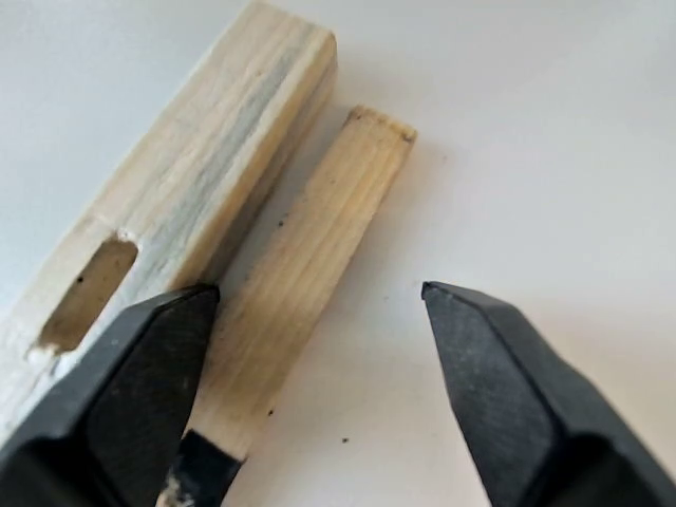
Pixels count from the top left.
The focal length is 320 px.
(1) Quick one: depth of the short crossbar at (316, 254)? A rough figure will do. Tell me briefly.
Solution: The distance from the camera to the short crossbar at (316, 254) is 10 cm.
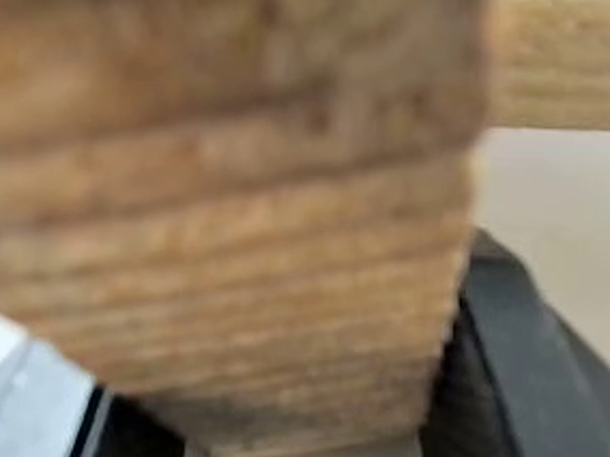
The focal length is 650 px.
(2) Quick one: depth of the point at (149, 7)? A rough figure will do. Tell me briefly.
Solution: The distance from the camera to the point at (149, 7) is 4 cm.
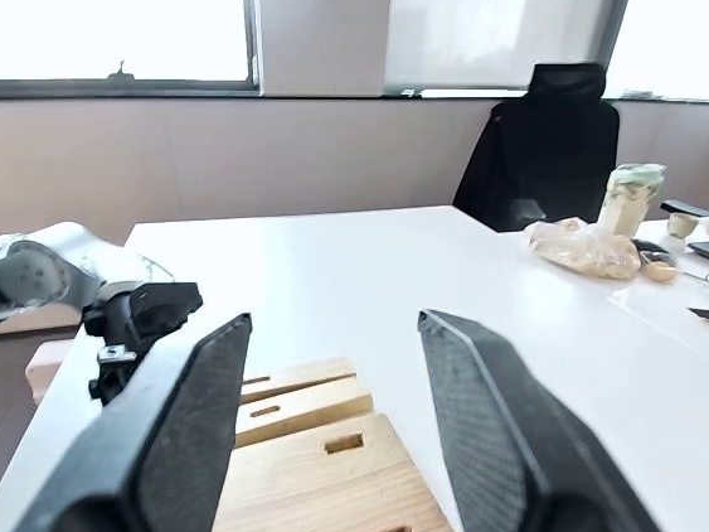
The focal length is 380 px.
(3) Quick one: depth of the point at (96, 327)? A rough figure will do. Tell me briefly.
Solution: The distance from the camera to the point at (96, 327) is 28 cm.
